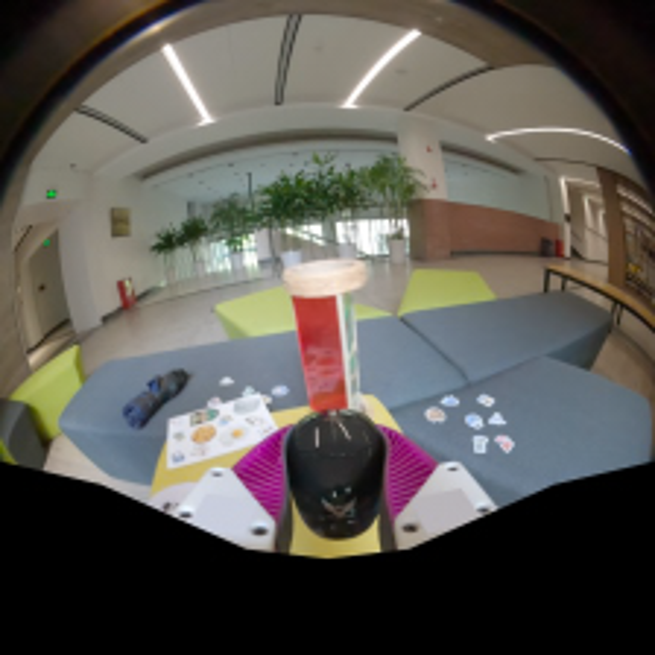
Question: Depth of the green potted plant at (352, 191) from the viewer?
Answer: 364.1 centimetres

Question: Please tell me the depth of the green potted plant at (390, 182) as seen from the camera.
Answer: 363.2 centimetres

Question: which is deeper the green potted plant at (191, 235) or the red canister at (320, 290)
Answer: The green potted plant

